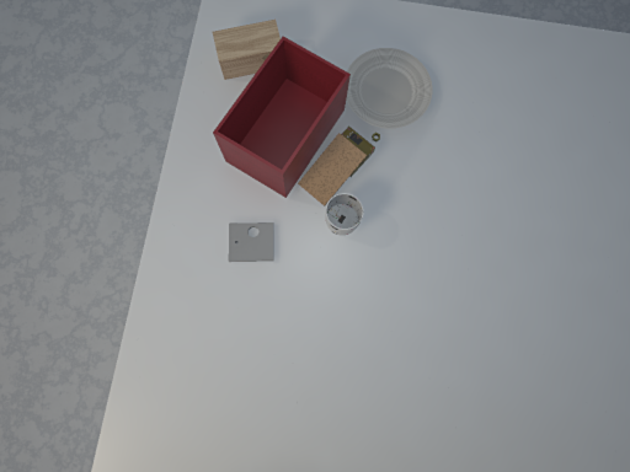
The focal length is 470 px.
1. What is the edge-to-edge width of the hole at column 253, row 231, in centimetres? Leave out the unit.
2.2
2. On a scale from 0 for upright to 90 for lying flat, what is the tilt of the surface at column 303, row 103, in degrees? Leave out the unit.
90
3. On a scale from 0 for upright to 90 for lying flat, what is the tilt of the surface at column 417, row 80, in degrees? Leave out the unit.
69
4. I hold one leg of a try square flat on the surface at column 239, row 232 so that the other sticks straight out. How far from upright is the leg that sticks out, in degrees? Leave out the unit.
0
